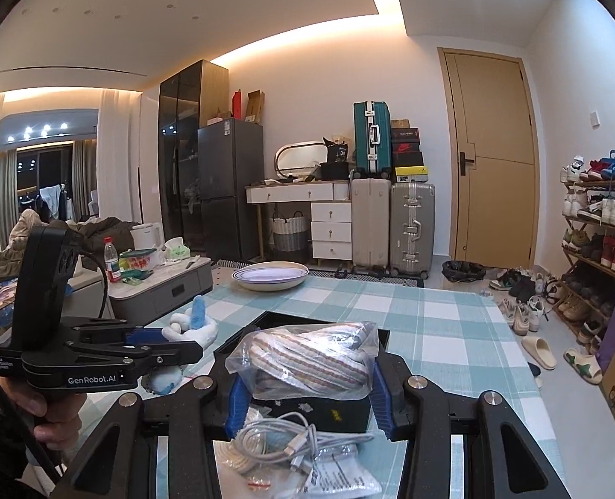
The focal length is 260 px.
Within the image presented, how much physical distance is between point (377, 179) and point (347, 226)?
0.443 m

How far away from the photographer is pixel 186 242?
2951 millimetres

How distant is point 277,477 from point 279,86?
3048 mm

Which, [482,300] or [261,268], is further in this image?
[261,268]

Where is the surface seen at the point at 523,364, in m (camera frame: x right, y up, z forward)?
(0.337, -0.171, 0.273)

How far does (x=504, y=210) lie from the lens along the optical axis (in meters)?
1.911

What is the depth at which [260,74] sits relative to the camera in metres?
2.505

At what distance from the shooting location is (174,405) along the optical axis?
0.062m

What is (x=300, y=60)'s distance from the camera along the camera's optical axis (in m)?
2.298

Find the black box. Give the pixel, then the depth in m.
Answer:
[322, 413], 0.220 m

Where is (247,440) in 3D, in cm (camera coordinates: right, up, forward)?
(-5.3, -16.6, 18.1)

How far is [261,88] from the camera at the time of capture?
2.544 m

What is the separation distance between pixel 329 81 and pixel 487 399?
2.813 m

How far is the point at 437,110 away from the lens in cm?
194.4

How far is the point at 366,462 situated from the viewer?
18.4 cm

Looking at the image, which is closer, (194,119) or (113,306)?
(113,306)

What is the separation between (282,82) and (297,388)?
302.4 cm

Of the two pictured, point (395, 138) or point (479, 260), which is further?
point (479, 260)

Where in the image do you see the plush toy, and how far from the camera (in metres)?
(192, 326), 0.210 metres
